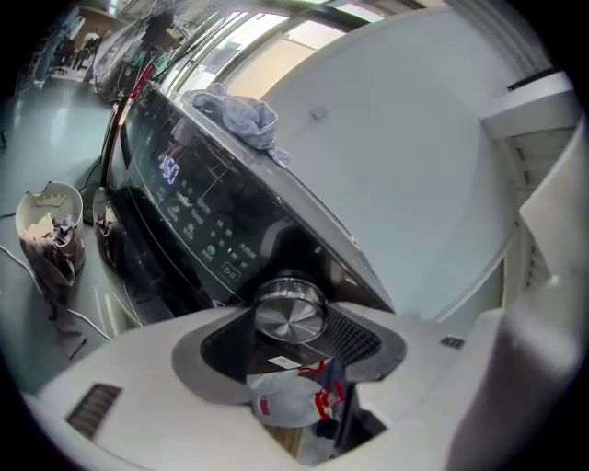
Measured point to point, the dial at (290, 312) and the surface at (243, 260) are 61 millimeters apart.
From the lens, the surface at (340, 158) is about 723 millimeters away.
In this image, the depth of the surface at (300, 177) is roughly 799 millimeters.
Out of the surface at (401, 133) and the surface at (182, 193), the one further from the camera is the surface at (401, 133).
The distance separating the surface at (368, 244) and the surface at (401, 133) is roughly 718 millimeters.
